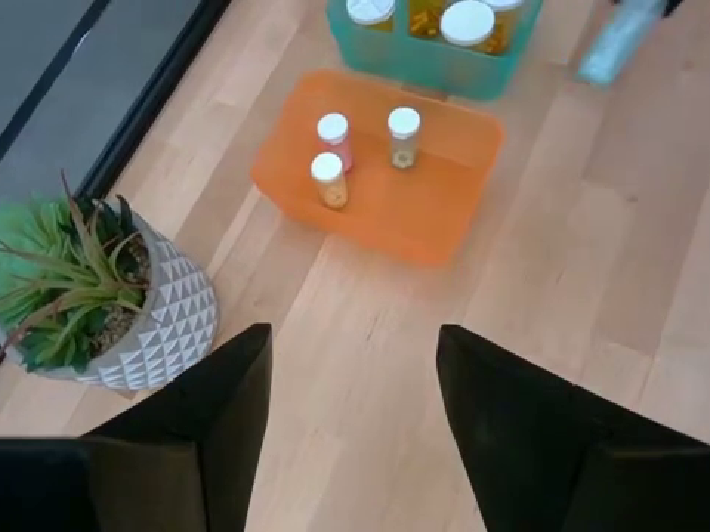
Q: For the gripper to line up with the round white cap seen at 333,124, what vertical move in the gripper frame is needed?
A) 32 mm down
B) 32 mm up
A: B
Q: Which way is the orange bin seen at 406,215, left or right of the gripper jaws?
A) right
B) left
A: A
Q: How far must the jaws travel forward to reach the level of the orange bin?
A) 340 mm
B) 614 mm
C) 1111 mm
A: A
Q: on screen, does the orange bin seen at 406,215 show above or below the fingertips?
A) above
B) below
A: A
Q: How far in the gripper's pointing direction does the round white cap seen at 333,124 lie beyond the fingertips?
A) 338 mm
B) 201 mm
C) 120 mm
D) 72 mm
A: A
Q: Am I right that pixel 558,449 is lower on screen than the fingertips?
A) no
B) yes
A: B
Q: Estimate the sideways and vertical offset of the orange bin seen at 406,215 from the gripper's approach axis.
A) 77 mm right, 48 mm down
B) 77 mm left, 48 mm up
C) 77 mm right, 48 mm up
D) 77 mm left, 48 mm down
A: A
